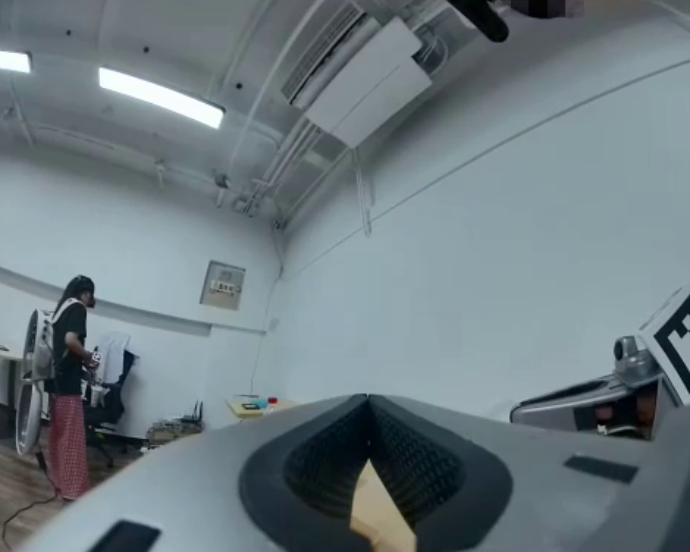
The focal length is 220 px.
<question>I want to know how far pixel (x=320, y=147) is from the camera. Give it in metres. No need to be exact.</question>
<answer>Depth: 2.26 m.</answer>
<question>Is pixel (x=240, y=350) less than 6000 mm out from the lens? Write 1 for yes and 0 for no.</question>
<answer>1</answer>
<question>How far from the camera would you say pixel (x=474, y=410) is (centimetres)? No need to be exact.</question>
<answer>It's roughly 73 cm from the lens.</answer>
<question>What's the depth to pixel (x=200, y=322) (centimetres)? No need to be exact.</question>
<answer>Depth: 236 cm.</answer>
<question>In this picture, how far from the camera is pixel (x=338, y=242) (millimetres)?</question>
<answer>I'd estimate 1980 mm.</answer>
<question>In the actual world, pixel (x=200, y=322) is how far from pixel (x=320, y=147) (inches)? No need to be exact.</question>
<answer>94 in</answer>
